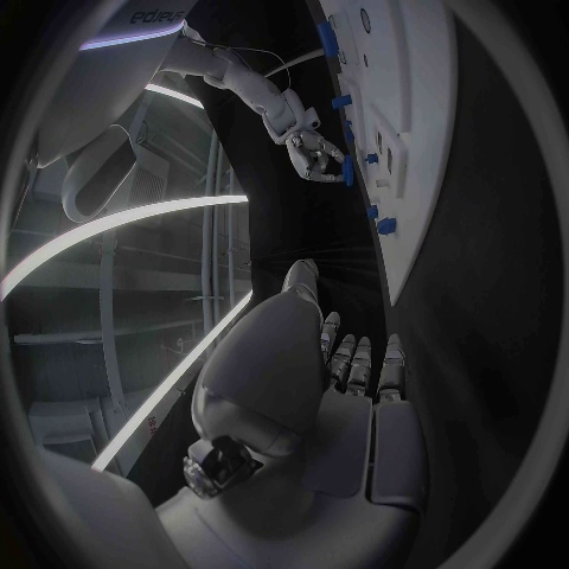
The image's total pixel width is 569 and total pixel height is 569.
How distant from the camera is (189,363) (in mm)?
1331

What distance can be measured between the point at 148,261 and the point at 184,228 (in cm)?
69.3

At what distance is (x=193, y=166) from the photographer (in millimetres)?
2283

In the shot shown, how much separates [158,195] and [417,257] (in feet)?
9.007

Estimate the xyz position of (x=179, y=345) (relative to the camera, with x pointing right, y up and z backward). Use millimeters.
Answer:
(-1571, -697, -2011)

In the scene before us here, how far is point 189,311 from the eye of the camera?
7.092 feet

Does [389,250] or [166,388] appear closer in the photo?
[389,250]

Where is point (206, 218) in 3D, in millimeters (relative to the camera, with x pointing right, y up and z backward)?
(-1209, 815, -2196)

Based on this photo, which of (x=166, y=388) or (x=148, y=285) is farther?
(x=148, y=285)

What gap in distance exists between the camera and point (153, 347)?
1.687 meters

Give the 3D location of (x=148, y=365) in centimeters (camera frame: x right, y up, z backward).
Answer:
(-184.5, -85.1, -159.9)

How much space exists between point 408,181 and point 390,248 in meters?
0.112

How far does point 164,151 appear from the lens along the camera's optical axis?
177.2 cm

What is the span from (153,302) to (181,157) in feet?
6.414

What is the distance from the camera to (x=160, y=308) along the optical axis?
5.900ft

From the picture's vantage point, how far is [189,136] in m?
2.148

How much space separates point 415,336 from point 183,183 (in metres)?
3.027

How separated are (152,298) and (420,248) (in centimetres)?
248.3

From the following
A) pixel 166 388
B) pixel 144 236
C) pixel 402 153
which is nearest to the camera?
pixel 402 153

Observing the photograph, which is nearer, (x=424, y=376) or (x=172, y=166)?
(x=424, y=376)

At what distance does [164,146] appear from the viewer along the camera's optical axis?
1761 mm

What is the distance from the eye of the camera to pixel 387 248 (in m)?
0.225

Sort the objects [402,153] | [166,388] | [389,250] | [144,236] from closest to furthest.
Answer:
[402,153] < [389,250] < [166,388] < [144,236]
